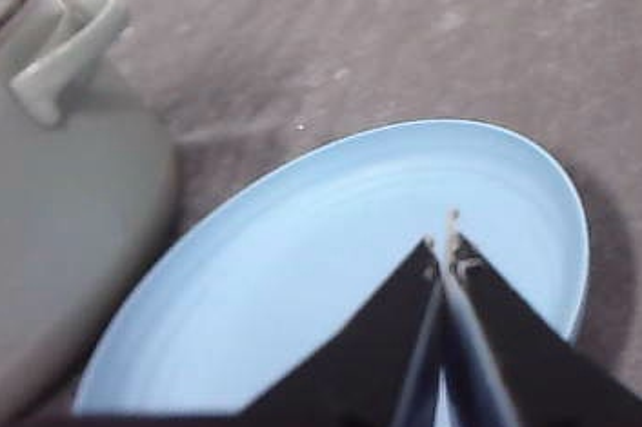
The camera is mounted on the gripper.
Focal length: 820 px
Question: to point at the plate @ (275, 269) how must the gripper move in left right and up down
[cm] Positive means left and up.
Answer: (+7.3, -12.5)

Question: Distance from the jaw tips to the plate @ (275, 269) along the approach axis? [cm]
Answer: 19.0

